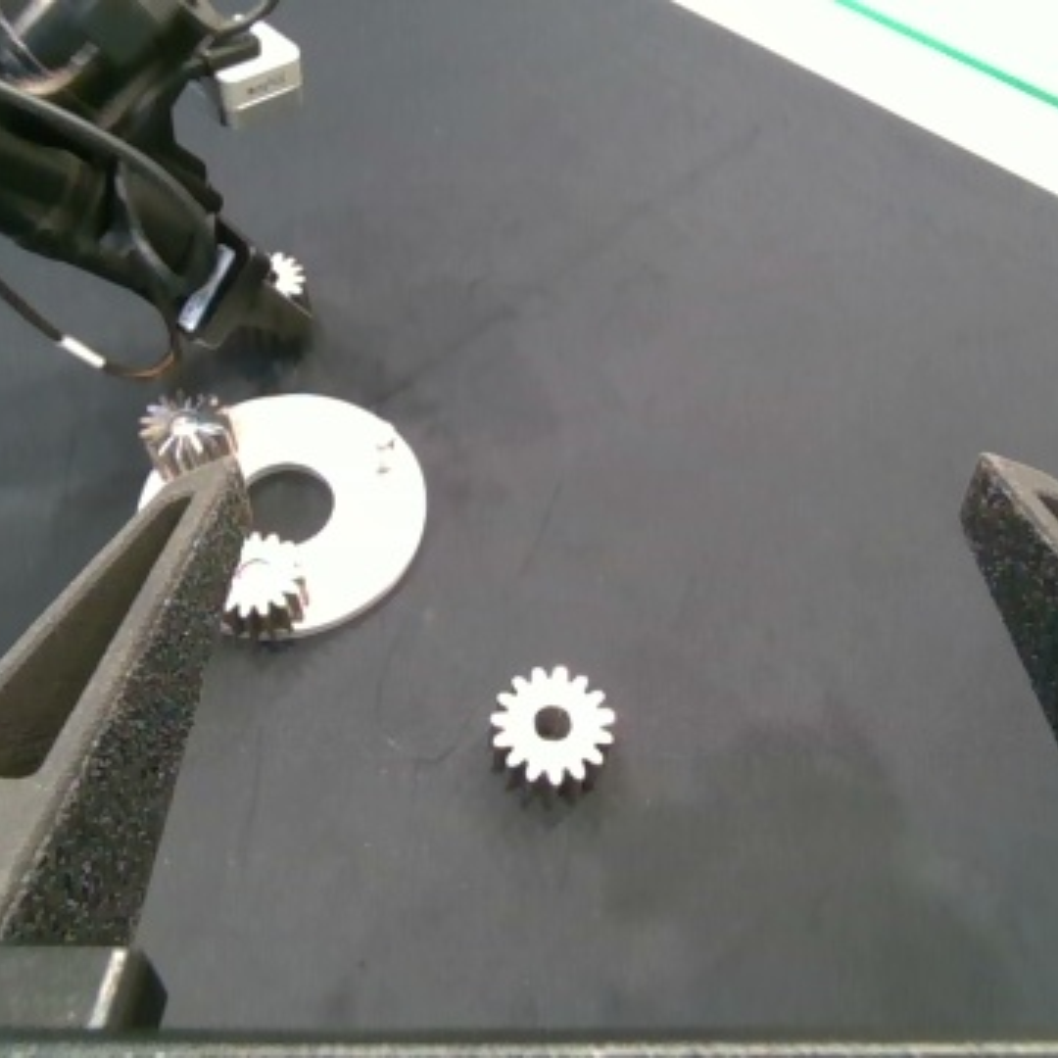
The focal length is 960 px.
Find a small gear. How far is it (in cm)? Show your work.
Position in the image: (553, 721)
Endpoints: (552, 671), (552, 789)
Apparent size = 789 − 671 = 118 px
Actual size ≈ 4.8 cm
Depth = focal length × actual size / apparent size = 960 × 4.8 / 118 = 39.1 cm
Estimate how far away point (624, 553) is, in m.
0.472
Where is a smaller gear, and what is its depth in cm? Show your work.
Position in the image: (189, 439)
Endpoints: (148, 447), (223, 415)
Apparent size = √((223 − 148)² + (447 − 415)²) = 82 px
Actual size ≈ 3.9 cm
Depth = focal length × actual size / apparent size = 960 × 3.9 / 82 = 45.7 cm
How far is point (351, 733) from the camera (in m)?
0.417
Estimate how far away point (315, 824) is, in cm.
39.6
